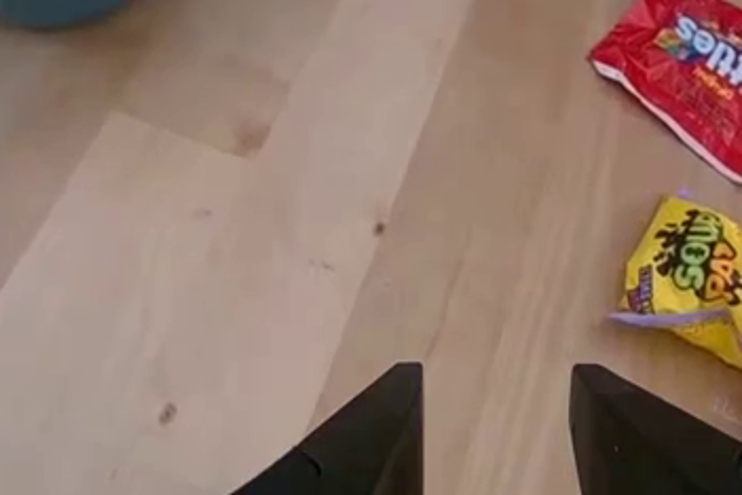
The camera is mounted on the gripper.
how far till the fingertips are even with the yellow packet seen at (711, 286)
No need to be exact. 4 inches
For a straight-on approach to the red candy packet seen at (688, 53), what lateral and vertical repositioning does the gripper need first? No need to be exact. right: 3 inches, up: 2 inches
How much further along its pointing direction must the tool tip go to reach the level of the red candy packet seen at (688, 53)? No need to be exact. 7 inches
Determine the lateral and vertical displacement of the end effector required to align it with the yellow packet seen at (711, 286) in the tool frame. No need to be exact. right: 3 inches, down: 1 inch
